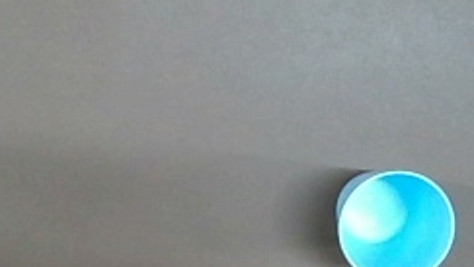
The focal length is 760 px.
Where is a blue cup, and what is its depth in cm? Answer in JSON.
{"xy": [396, 217], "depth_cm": 56.4}
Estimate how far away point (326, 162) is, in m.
0.569
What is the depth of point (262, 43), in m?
0.553
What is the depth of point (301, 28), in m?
0.550
